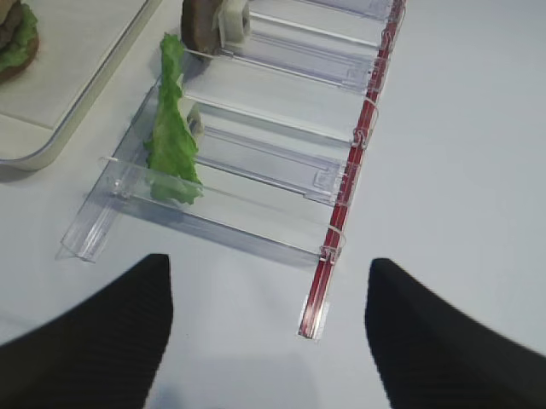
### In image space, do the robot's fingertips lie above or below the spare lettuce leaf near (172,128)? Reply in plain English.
In the 2D image, the robot's fingertips are below the spare lettuce leaf near (172,128).

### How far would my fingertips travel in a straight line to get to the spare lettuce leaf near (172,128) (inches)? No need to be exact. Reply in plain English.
The spare lettuce leaf near (172,128) is 7 in away.

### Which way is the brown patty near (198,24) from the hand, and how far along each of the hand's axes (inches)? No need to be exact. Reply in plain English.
Go 2 in to the left, 3 in up and 10 in forward.

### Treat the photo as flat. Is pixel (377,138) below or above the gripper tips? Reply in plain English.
In the photo, pixel (377,138) is above the gripper tips.

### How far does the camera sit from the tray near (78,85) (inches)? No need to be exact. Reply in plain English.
I'd say 14 in.

